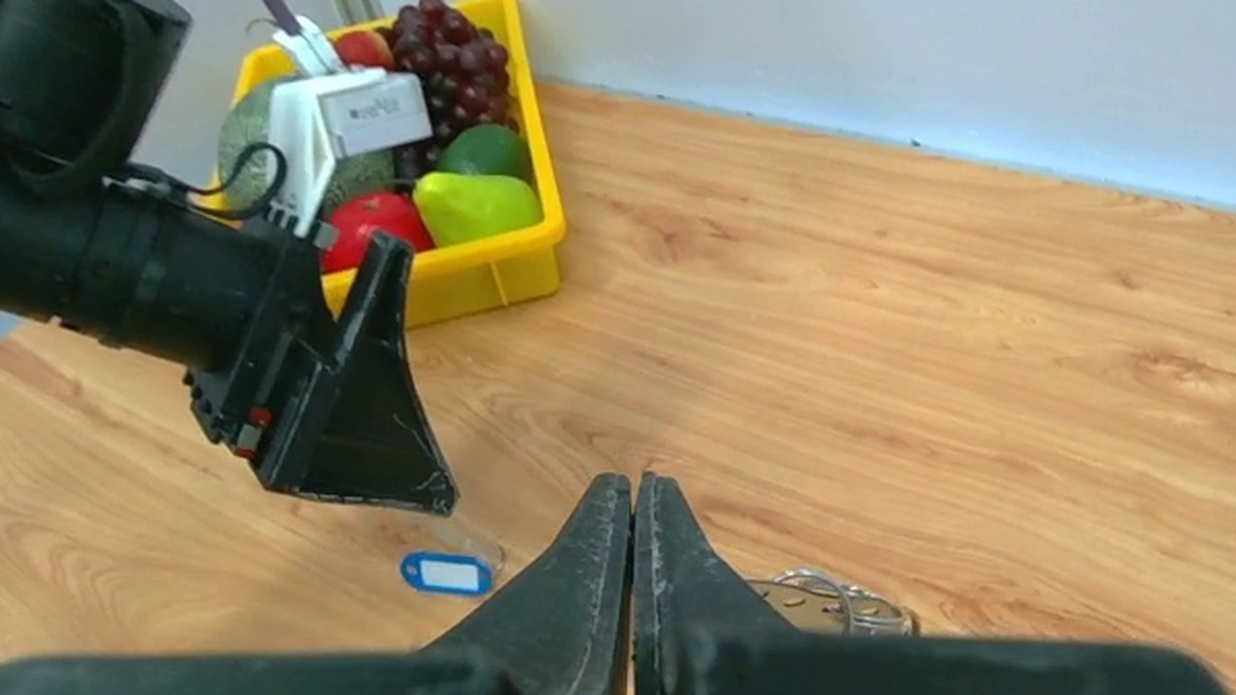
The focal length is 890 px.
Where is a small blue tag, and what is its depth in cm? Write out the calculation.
Pixel: (436, 572)
Endpoints: (400, 568), (492, 578)
Apparent size = sqrt((492 - 400)^2 + (578 - 568)^2) = 93 px
Physical size: about 5.0 cm
Distance from the camera = focal length * physical size / apparent size = 890 * 5.0 / 93 = 47.8 cm
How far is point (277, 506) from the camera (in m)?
0.510
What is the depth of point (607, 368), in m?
0.547
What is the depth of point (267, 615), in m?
0.462
